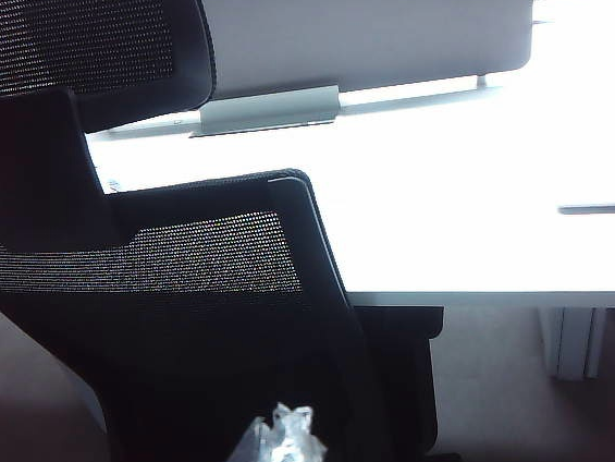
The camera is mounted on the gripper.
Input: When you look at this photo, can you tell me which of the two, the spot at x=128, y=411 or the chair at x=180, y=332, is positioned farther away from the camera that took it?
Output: The spot at x=128, y=411
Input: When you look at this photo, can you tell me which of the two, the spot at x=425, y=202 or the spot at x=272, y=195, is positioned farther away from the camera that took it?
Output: The spot at x=425, y=202
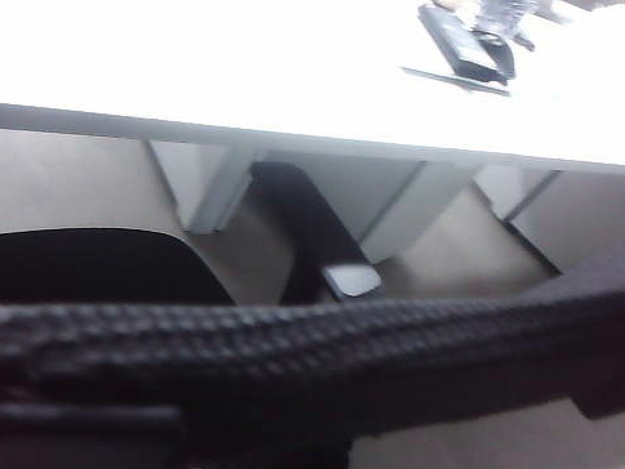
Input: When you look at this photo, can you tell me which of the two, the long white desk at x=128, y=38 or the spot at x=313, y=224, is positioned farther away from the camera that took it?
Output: The spot at x=313, y=224
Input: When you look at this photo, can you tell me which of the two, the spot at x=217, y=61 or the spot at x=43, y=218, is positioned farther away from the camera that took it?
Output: The spot at x=43, y=218
